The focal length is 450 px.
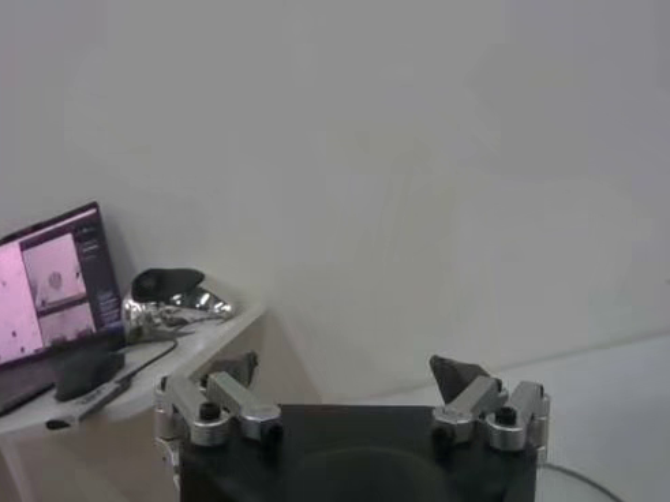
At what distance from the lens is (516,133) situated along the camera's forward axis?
25.15 inches

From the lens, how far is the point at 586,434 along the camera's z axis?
488 mm

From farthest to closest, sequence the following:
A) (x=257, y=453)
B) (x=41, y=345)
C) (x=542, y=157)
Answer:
(x=41, y=345), (x=542, y=157), (x=257, y=453)

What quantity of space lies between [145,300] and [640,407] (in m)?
0.696

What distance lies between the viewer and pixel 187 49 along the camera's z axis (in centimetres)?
72.6

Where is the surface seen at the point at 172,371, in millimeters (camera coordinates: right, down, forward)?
(-182, 135, 498)

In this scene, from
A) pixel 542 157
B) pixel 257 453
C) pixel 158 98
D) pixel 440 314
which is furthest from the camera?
pixel 158 98

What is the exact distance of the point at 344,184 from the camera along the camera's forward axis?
2.316 feet

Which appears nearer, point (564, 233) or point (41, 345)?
point (564, 233)

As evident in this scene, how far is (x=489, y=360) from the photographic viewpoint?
27.47 inches

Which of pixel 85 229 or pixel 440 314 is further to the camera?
pixel 85 229

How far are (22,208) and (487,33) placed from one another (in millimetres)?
880

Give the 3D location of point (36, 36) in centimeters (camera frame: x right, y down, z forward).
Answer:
(-53.3, -38.2, 78.5)

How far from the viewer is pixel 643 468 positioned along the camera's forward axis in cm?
41.8

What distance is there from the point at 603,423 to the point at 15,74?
106.9 cm

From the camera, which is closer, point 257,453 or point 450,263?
point 257,453

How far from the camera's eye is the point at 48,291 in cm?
82.8

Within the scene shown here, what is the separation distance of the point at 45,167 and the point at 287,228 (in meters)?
0.488

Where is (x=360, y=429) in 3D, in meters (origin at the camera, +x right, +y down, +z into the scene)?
(0.009, 0.064, 0.161)

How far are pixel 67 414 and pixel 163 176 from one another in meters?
0.459

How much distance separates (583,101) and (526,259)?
23.0cm

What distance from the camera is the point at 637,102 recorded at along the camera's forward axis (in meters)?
0.599

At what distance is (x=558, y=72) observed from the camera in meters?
0.614
